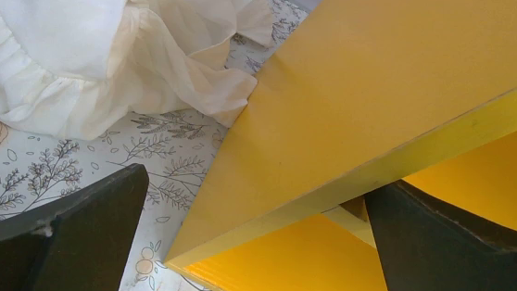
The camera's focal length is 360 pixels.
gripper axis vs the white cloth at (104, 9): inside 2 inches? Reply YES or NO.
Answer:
NO
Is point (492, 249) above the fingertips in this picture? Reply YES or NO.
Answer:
NO.
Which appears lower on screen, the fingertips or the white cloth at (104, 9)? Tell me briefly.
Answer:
In the photo, the fingertips appear lower than the white cloth at (104, 9).
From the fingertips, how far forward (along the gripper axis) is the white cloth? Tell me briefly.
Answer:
About 5.2 inches along the axis.
